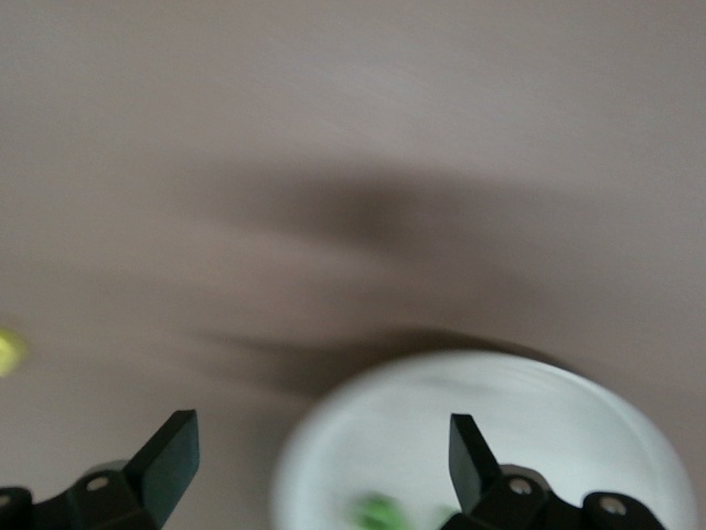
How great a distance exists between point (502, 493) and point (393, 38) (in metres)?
0.18

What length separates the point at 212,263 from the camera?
22.1 centimetres

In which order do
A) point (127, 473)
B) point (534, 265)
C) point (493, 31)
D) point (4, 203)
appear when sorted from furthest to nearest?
point (4, 203) > point (534, 265) > point (493, 31) > point (127, 473)

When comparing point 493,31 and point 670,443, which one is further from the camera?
point 670,443

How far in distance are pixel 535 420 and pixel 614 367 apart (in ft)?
0.16

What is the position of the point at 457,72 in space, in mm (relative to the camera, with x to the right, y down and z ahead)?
(44, -85, 186)

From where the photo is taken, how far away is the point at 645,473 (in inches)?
8.53

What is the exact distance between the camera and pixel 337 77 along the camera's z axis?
0.629 feet

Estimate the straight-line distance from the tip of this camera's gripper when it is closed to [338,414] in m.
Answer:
0.06

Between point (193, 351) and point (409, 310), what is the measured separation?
0.399 feet

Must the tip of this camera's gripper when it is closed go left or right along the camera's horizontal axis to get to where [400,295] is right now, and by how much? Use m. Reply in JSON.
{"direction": "right", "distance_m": 0.033}

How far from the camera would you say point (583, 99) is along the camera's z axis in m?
0.18

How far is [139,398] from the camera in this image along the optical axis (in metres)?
0.25

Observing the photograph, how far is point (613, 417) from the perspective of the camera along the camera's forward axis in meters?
0.20

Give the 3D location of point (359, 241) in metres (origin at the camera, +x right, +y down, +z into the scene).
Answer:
(0.002, -0.012, 0.210)

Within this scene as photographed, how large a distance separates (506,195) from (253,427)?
0.19 m

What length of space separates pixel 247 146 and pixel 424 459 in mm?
189

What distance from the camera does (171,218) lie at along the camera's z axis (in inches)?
8.55

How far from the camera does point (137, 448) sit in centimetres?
25.8

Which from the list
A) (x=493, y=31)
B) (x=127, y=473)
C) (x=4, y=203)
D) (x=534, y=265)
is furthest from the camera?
(x=4, y=203)

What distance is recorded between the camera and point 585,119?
0.609 feet

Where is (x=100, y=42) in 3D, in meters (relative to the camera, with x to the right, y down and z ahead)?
(-0.120, -0.105, 0.198)

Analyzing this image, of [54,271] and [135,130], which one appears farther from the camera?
[54,271]

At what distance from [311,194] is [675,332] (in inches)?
7.44

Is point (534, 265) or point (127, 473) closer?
point (127, 473)

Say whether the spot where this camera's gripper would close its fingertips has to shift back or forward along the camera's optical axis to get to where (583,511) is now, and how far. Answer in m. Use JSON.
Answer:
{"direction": "back", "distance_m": 0.066}

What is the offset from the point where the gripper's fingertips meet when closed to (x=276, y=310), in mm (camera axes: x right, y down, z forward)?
(-31, -37, 60)
